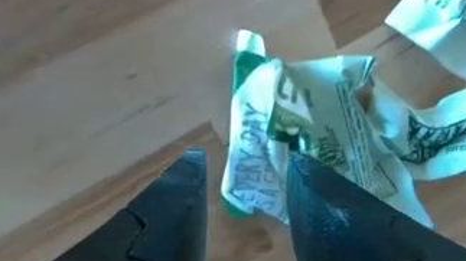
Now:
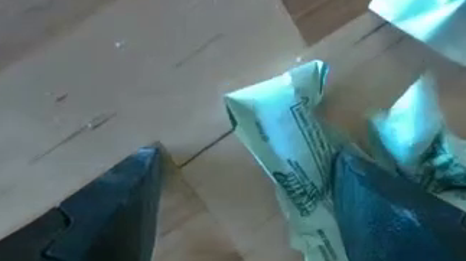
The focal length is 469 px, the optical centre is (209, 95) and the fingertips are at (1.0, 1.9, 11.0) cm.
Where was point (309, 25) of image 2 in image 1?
[339, 31]
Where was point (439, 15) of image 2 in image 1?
[440, 30]
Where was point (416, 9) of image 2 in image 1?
[423, 24]
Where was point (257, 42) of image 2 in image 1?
[299, 41]
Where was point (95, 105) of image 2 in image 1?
[162, 86]
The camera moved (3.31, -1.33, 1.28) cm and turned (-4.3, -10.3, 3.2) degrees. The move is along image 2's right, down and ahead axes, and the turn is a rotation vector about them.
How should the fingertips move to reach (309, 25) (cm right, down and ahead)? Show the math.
Same point in image 1: (339, 31)
Lens distortion: small
Without the rotation = (339, 31) rotated by (4.3, 10.3, -3.2) degrees = (433, -22)
Disparity in x = 433 - 309 = 124 px
Pixels from centre = 433 - 209 = 224 px
Depth = (focal length * move right - pixels from centre * move ahead) / disparity = (469 * 3.31 - 224 * 1.28) / 124 = (1552.39 - 286.72) / 124 = 1265.67 / 124 = 10.2 cm
Right of the camera = (x - centre x) * depth / focal length = (309 - 209) * 10.2 / 469 = 2.2 cm
Down from the camera = (y - centre y) * depth / focal length = (25 - 95) * 10.2 / 469 = -1.5 cm
Offset = (right, down, depth) - fingertips = (2.2, -1.5, 10.2) - (1.0, 1.9, 11.0) = (1.2, -3.4, -0.8) cm
Would closing now pinch that exact spot? no
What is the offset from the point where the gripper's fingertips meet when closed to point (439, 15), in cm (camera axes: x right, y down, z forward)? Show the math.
Same point in image 1: (440, 30)
Lens distortion: small
Without the rotation = (440, 30) rotated by (4.3, 10.3, -3.2) degrees = (555, -33)
Disparity in x = 555 - 439 = 116 px
Pixels from centre = 555 - 209 = 346 px
Depth = (focal length * move right - pixels from centre * move ahead) / disparity = (469 * 3.31 - 346 * 1.28) / 116 = (1552.39 - 442.88) / 116 = 1109.51 / 116 = 9.6 cm
Right of the camera = (x - centre x) * depth / focal length = (439 - 209) * 9.6 / 469 = 4.7 cm
Down from the camera = (y - centre y) * depth / focal length = (15 - 95) * 9.6 / 469 = -1.6 cm
Offset = (right, down, depth) - fingertips = (4.7, -1.6, 9.6) - (1.0, 1.9, 11.0) = (3.7, -3.5, -1.4) cm
Would closing now pinch that exact spot? no
